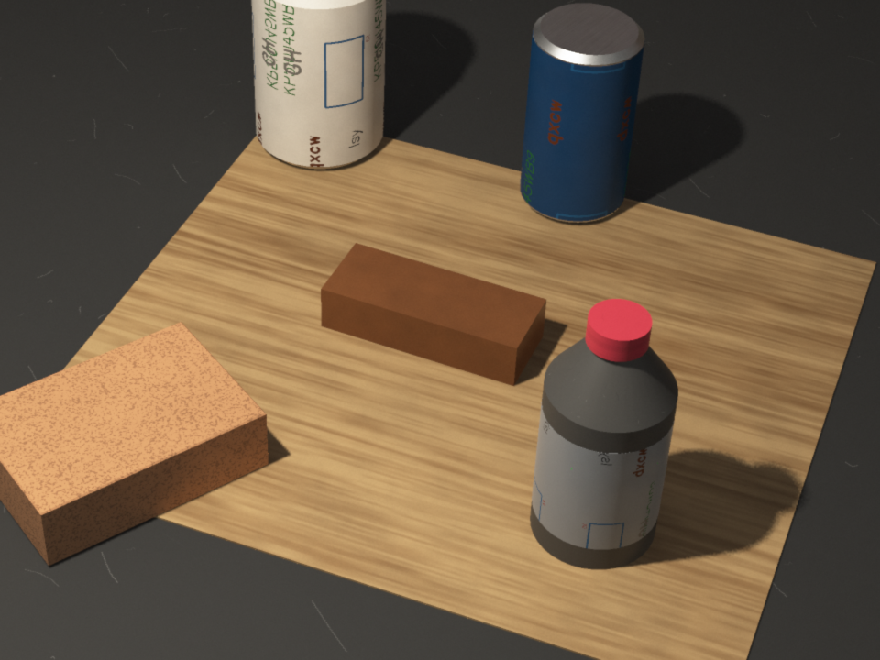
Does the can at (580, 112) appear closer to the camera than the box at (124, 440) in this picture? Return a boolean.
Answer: false
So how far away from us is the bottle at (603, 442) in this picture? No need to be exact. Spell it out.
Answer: eighty-five centimetres
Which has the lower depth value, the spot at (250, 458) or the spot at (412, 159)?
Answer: the spot at (250, 458)
